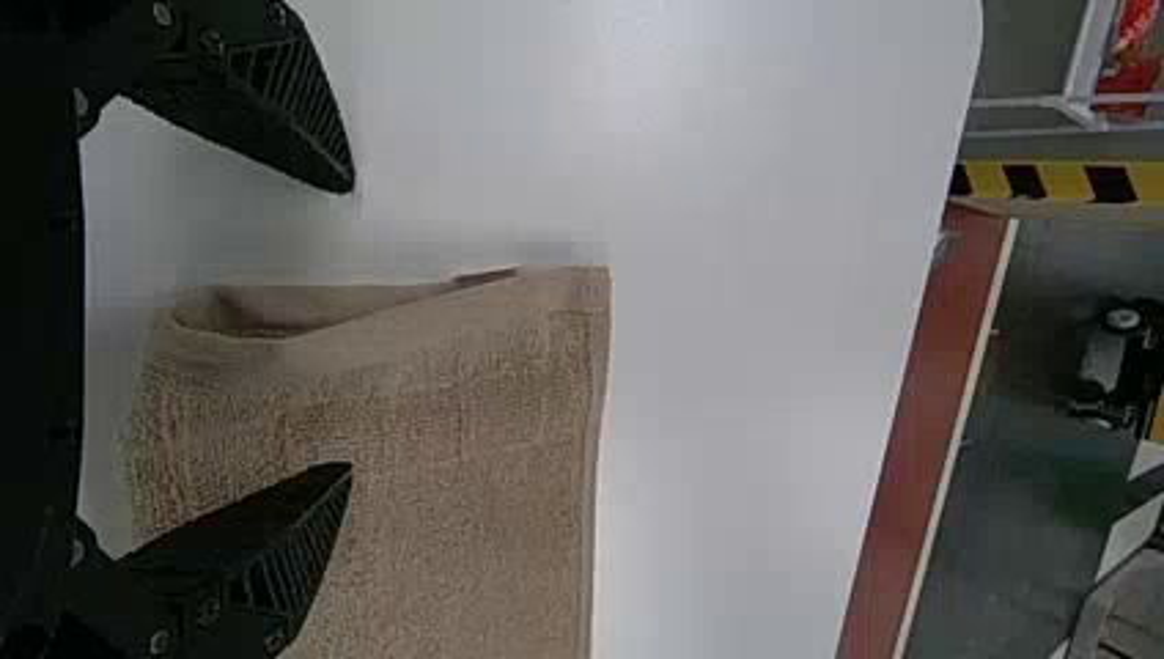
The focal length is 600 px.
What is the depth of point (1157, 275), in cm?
391.8
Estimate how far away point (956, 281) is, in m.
2.264
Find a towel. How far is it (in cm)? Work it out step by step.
Location: (429, 383)
Edge pixels: (124, 464), (594, 464)
Apparent span = 594 - 124 = 470 px
Physical span ≈ 16.6 cm
Distance = focal length · physical span / apparent span = 600 · 16.6 / 470 = 21.2 cm
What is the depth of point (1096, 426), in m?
3.890
